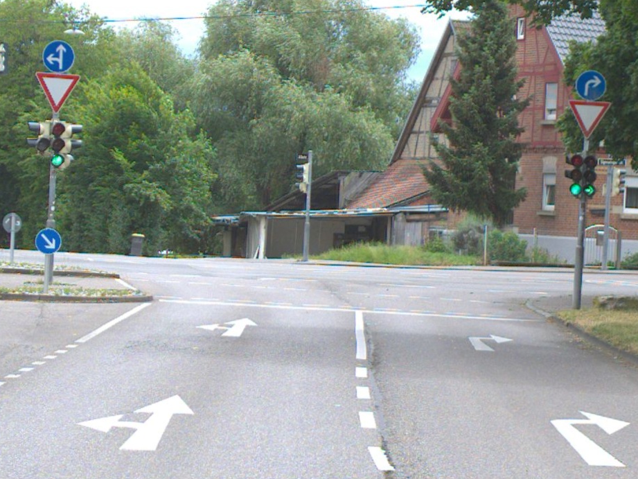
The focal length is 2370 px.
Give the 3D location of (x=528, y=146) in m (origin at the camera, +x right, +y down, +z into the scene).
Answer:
(6.84, -3.01, 78.05)

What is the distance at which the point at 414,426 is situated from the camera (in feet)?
60.5

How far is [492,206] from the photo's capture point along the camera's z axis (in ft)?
258

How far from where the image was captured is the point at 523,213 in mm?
79509

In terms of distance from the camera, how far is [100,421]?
59.0 ft

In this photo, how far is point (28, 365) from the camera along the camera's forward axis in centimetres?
2362

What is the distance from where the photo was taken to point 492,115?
77.9 meters

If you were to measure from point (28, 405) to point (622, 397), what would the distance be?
656 centimetres

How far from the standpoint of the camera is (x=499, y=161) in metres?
77.4

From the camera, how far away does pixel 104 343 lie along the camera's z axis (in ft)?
90.7

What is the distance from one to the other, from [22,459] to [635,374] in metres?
12.6

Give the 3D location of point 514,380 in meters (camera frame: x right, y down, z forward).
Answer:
(2.03, 1.46, 24.76)

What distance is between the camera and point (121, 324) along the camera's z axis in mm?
31416

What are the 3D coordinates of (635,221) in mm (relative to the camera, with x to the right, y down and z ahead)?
(10326, -572, 77922)
